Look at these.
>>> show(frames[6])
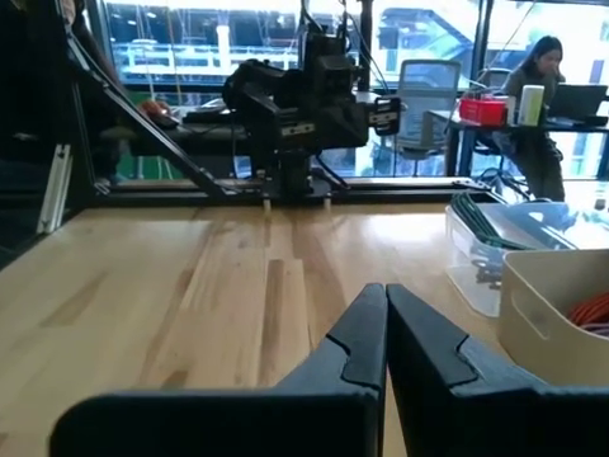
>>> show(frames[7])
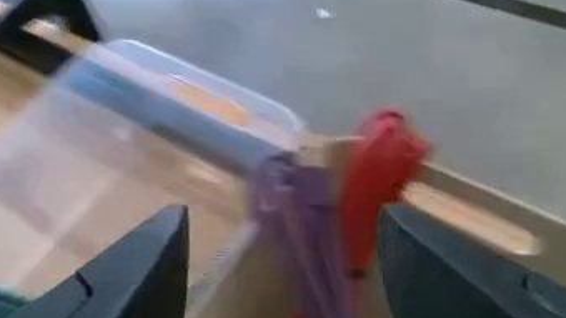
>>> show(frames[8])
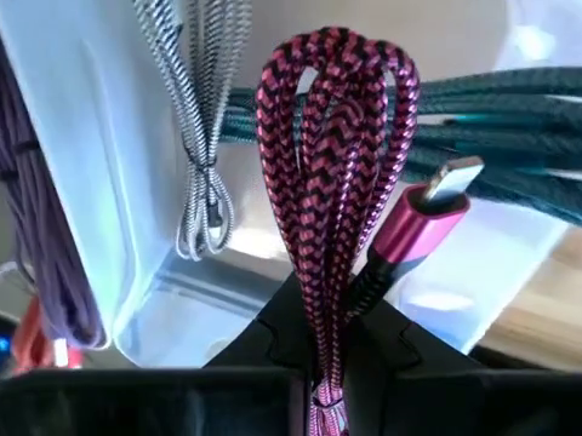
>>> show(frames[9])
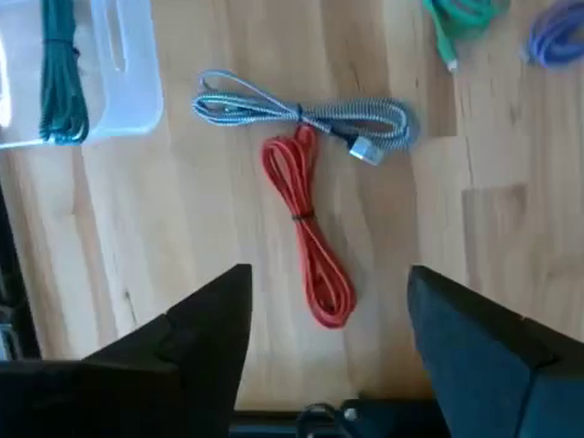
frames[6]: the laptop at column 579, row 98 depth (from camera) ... 235.7 centimetres
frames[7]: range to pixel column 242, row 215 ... 31.7 centimetres
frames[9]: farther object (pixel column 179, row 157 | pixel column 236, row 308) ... Pixel column 179, row 157
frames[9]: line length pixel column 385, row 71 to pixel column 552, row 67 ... 11.1 centimetres
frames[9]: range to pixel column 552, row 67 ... 26.1 centimetres
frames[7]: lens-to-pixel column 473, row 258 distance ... 8.2 centimetres
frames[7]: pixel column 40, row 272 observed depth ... 30.5 centimetres
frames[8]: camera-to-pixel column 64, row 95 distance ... 12.3 centimetres
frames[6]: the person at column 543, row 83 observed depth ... 237.9 centimetres
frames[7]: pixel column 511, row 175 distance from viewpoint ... 131.2 centimetres
